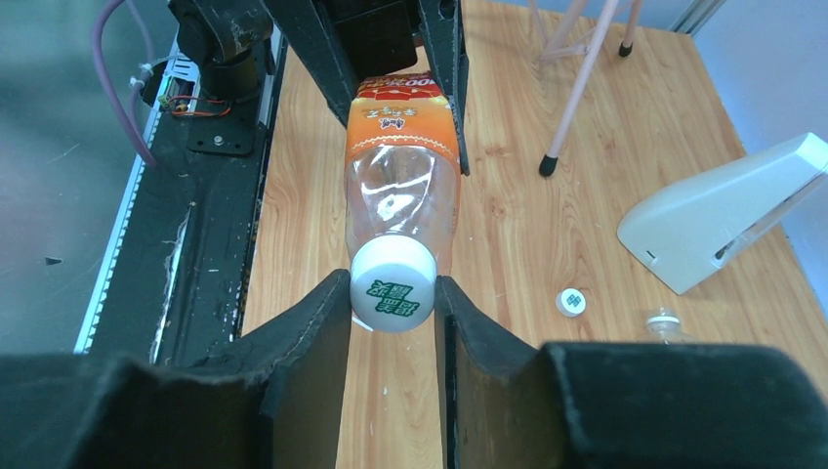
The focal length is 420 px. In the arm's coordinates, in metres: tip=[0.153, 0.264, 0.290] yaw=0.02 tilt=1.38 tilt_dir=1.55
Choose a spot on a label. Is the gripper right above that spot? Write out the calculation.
Label: pixel (400, 109)
Spot straight below the gripper: (393, 282)
Gap right in the image ≈ 0.001 m
Gap up in the image ≈ 0.075 m
Image right, in the arm's axes = (cos(yaw), sin(yaw)) = (cos(0.02), sin(0.02)) = (1.000, 0.020)
Image up, in the arm's axes = (-sin(yaw), cos(yaw)) = (-0.020, 1.000)
Move = gap right × image right + gap up × image up = 0.001 × (1.000, 0.020) + 0.075 × (-0.020, 1.000) = (-0.001, 0.075) m
Target = tip + move = (0.153, 0.264) + (-0.001, 0.075) = (0.152, 0.339) m
Distance to move = √((-0.001)² + 0.075²) = 0.075 m
Lined up (within 0.02 m)? 0.075 ≥ 0.02, so no
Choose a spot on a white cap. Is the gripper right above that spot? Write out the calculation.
White cap: pixel (392, 266)
Spot straight below the gripper: (393, 282)
Gap right in the image ≈ -0.003 m
Gap up in the image ≈ -0.002 m
Image right, in the arm's axes = (cos(yaw), sin(yaw)) = (cos(0.02), sin(0.02)) = (1.000, 0.020)
Image up, in the arm's axes = (-sin(yaw), cos(yaw)) = (-0.020, 1.000)
Move = gap right × image right + gap up × image up = -0.003 × (1.000, 0.020) + (-0.002) × (-0.020, 1.000) = (-0.003, -0.002) m
Target = tip + move = (0.153, 0.264) + (-0.003, -0.002) = (0.150, 0.262) m
Distance to move = √((-0.003)² + (-0.002)²) = 0.004 m
Lined up (within 0.02 m)? 0.004 < 0.02, so yes
